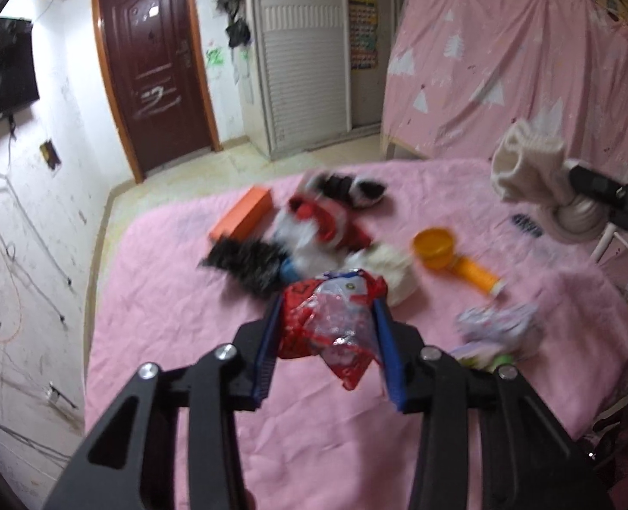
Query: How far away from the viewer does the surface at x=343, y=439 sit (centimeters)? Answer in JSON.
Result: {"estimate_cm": 13.6}
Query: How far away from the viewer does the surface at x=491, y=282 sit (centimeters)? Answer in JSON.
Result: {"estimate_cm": 19.2}
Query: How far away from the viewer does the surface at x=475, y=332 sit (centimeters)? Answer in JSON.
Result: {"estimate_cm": 15.2}
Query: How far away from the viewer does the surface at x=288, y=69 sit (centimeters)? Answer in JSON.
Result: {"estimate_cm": 158.5}
